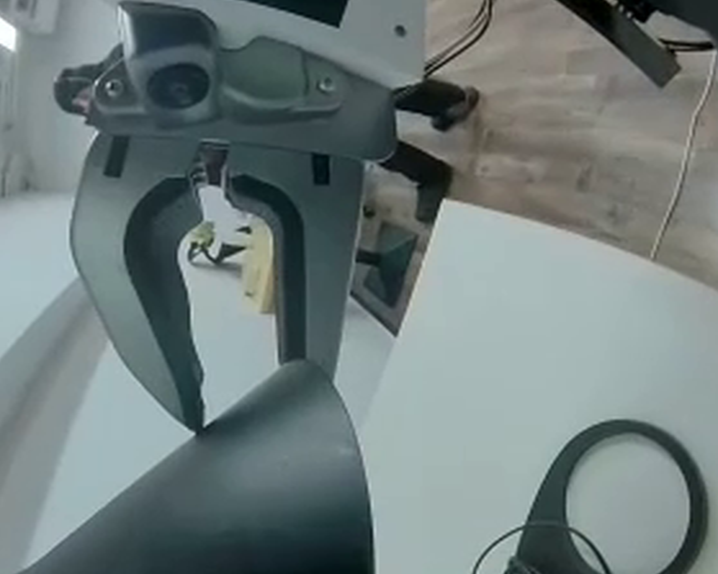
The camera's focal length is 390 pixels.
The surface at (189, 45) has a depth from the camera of 10.7 centimetres.
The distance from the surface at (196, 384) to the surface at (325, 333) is 5.2 centimetres.
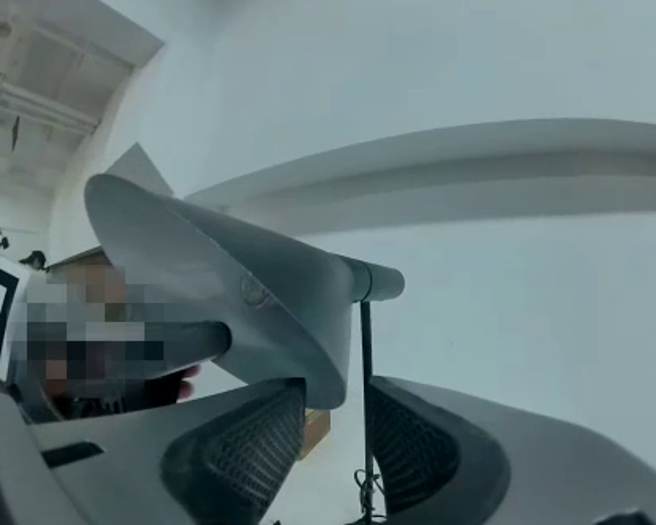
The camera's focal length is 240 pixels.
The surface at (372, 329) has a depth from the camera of 59.2 centimetres.
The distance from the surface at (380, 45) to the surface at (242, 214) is 66.4 centimetres.
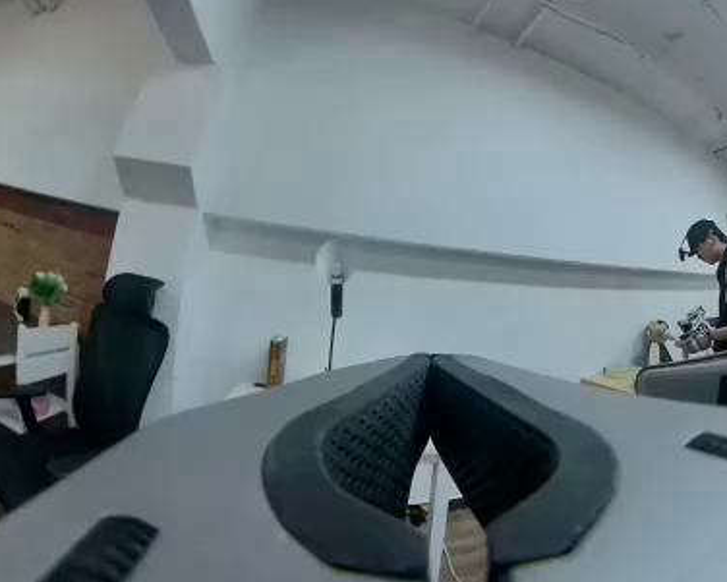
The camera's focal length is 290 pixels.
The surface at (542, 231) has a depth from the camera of 142.1 centimetres.
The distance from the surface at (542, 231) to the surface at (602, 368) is 112.0 centimetres.
